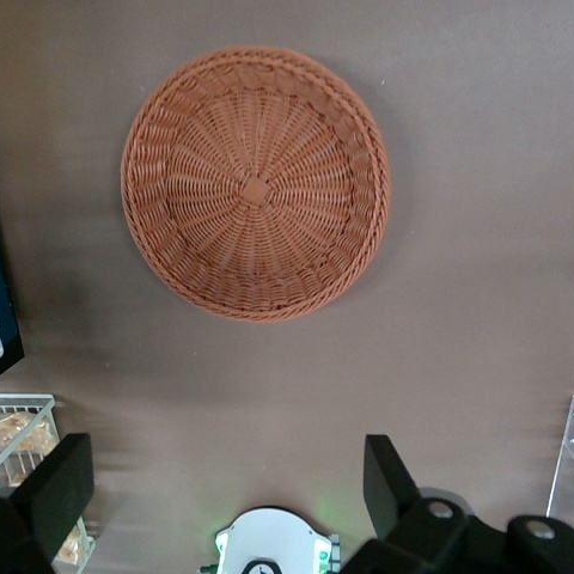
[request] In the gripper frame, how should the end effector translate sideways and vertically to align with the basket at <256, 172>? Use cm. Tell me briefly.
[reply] Go 0.3 cm right and 12.7 cm up.
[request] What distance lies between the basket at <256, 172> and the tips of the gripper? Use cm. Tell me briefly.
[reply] Approximately 40.9 cm.
